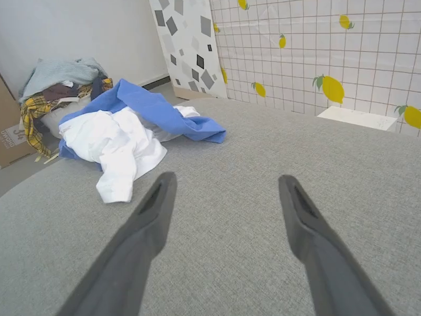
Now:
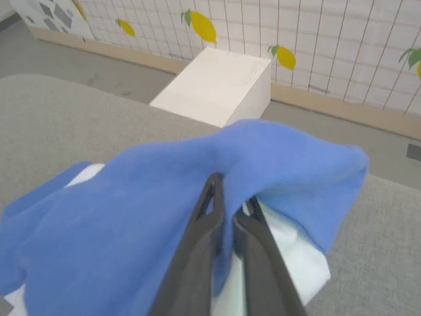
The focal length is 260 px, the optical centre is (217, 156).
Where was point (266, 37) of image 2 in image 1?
[395, 98]
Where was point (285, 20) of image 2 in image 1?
[418, 83]
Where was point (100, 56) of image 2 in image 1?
hidden
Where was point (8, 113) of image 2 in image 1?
[217, 112]
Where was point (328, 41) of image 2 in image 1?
out of view
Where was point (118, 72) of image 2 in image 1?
hidden
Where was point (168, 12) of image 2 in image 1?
[302, 77]
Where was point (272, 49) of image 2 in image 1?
[400, 108]
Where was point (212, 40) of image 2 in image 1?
[338, 100]
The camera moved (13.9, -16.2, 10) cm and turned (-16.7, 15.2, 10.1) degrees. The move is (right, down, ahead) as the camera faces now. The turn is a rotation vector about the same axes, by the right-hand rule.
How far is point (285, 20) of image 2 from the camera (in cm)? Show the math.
Same point in image 1: (418, 83)
Lens distortion: small
With the camera's turn undone = (418, 83) rotated by (16.7, -15.2, -10.1) degrees = (323, -19)
Shift in y = -19 - 20 = -39 px
Pixels from centre = -19 - 156 = -175 px
Depth = (focal length * move down - pixels from centre * move ahead) / shift = (260 * (-16.2) - (-175) * 10) / (-39) = (-4212 - (-1750)) / (-39) = -2462 / (-39) = 63.1 cm
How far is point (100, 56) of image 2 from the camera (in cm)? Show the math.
Same point in image 1: hidden, so can't triangulate
Estimated depth: about 115.7 cm
